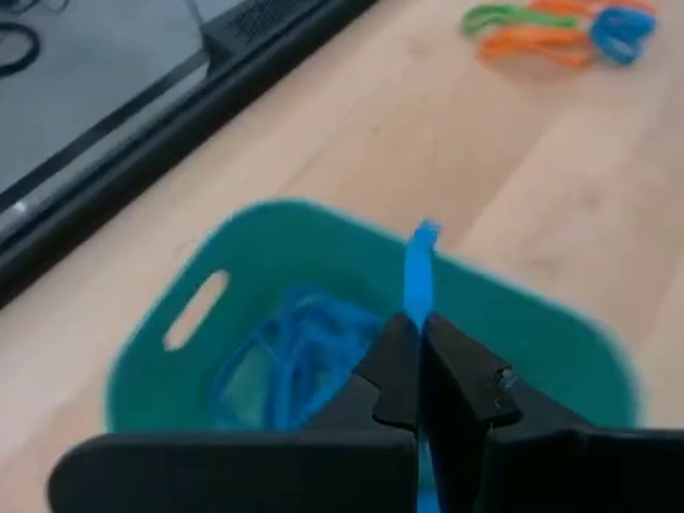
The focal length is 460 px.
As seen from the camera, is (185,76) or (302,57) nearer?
(302,57)

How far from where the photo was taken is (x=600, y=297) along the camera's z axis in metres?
0.21

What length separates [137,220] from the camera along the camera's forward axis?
25.5cm

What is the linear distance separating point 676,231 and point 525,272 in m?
0.08

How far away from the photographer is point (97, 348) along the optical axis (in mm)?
220

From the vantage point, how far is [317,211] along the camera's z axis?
0.17 m

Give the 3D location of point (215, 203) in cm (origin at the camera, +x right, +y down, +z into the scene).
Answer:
(-6.8, -2.9, 25.6)

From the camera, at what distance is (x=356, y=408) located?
62 millimetres

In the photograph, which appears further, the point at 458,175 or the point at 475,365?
the point at 458,175

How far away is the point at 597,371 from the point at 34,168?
5.601 feet

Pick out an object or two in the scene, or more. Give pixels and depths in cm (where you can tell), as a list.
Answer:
- teal basket (270, 244): 18.7 cm
- blue rubber band (421, 271)

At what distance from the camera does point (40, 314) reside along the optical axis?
231mm

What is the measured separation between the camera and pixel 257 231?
181 mm

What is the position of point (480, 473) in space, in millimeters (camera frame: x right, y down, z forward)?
(18, 29, 59)

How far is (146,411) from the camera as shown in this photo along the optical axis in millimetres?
152

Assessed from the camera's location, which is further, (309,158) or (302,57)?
(302,57)

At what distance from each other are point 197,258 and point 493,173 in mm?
165

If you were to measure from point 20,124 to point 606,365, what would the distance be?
1898 millimetres
